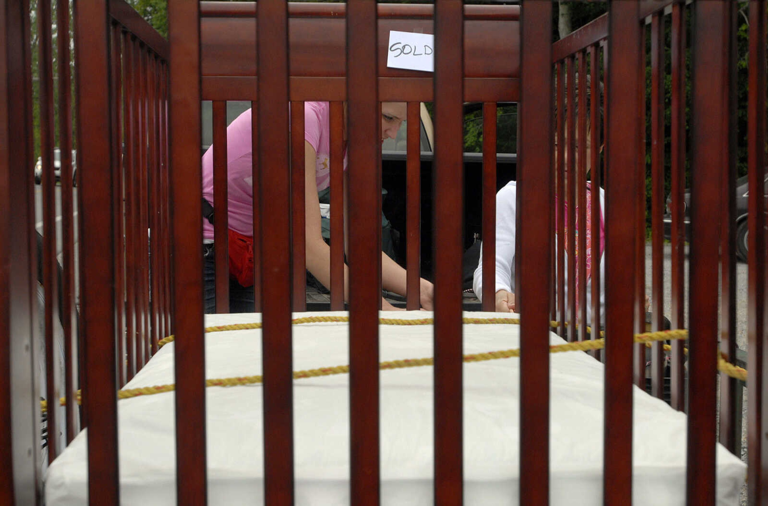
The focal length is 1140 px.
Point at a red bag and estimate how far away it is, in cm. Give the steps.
Pixel: (241, 258)
Opposite edges: (237, 233), (244, 286)
Size in the image = √((244 − 237)² + (286 − 233)²) = 53 px
Physical size ≈ 12.4 cm
Distance = focal length × physical size / size in the image = 1140 × 12.4 / 53 = 266.7 cm
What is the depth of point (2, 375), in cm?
148.0
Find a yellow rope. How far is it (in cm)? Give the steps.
Pixel: (400, 365)
Opposite edges: (40, 402), (744, 370)
Size in the image = √((744 − 40)² + (402 − 370)²) = 705 px
Physical size ≈ 102.0 cm
Distance = focal length × physical size / size in the image = 1140 × 102.0 / 705 = 164.9 cm
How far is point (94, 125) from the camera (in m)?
1.455
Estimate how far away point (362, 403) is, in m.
1.475
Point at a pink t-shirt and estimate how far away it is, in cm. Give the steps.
Pixel: (246, 163)
Opposite edges: (203, 219), (329, 117)
Size in the image = √((329 − 203)² + (219 − 117)²) = 162 px
Physical size ≈ 36.7 cm
Distance = focal length × physical size / size in the image = 1140 × 36.7 / 162 = 258.3 cm
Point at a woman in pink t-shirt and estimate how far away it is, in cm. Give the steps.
Pixel: (312, 203)
Opposite edges: (204, 247), (405, 116)
Size in the image = √((405 − 204)² + (247 − 116)²) = 240 px
Physical size ≈ 53.6 cm
Distance = focal length × physical size / size in the image = 1140 × 53.6 / 240 = 254.6 cm
